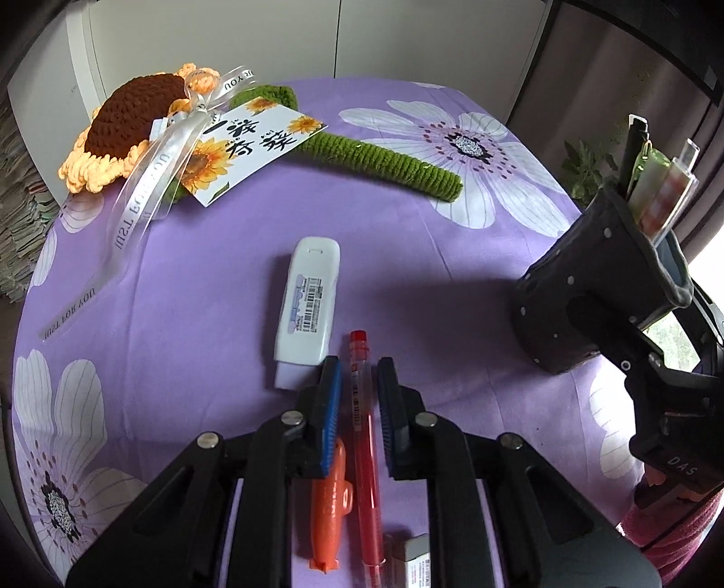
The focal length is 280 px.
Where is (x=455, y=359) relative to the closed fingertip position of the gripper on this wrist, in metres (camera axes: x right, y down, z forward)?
(0.048, -0.002, 0.005)

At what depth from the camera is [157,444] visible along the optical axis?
0.308 feet

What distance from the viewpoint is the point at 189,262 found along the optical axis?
0.14 m

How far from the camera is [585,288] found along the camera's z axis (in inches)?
3.56

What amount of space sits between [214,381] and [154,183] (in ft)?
0.40

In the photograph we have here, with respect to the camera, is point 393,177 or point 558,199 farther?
point 558,199

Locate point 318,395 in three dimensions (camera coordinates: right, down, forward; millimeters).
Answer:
(-15, 34, 88)

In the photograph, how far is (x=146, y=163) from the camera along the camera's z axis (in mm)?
117

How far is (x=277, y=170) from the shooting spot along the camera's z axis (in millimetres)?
191

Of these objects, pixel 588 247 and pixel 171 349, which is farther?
pixel 171 349

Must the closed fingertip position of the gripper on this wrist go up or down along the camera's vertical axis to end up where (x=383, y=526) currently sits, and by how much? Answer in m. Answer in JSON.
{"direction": "down", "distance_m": 0.068}

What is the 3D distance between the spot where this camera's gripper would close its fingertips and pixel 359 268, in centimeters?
5.6

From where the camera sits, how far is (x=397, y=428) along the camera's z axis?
0.239 feet

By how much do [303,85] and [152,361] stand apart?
36.7 centimetres

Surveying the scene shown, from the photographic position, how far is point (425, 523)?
9.4 cm

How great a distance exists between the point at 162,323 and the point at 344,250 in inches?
4.52

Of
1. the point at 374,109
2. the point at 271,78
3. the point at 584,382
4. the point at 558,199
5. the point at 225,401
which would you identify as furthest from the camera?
the point at 271,78

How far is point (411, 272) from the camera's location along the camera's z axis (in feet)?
0.52

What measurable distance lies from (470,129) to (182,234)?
1.037 ft

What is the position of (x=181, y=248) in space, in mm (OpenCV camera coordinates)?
(-117, -31, 150)

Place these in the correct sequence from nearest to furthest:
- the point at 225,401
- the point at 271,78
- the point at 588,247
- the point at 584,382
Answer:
1. the point at 588,247
2. the point at 225,401
3. the point at 584,382
4. the point at 271,78

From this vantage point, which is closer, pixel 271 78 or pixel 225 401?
pixel 225 401

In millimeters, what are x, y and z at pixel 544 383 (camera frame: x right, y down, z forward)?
(106, 52, 132)

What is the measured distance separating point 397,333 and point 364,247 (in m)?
0.06

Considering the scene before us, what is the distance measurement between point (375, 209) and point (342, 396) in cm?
12.1

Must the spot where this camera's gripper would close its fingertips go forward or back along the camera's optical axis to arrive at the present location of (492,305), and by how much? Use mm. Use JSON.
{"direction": "forward", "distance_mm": 23}

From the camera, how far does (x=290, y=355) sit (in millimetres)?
114
